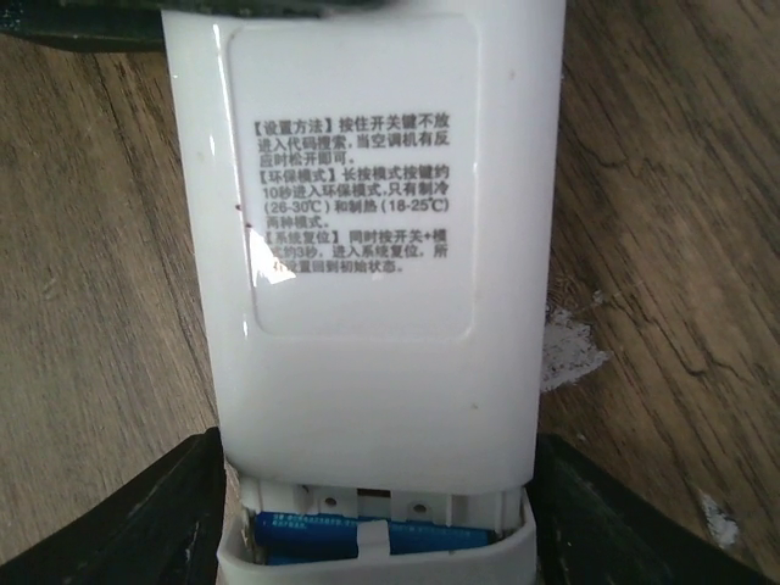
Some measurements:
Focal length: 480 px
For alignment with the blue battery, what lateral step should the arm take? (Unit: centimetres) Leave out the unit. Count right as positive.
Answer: -2
